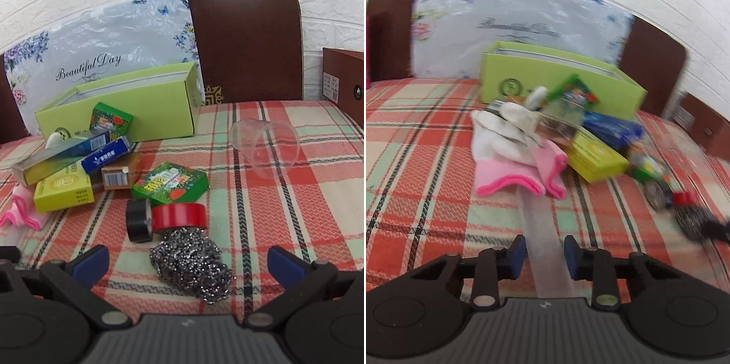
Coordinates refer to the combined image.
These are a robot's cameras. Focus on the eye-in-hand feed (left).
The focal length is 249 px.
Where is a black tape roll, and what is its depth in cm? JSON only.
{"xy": [138, 221], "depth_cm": 21.3}
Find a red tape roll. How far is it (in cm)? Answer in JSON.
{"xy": [180, 215], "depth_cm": 19.6}
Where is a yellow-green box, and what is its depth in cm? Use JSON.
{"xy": [63, 189], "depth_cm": 23.8}
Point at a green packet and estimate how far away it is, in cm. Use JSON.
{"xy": [111, 120], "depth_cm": 34.3}
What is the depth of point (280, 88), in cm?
44.8
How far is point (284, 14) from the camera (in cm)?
35.7
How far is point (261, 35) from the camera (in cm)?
39.1
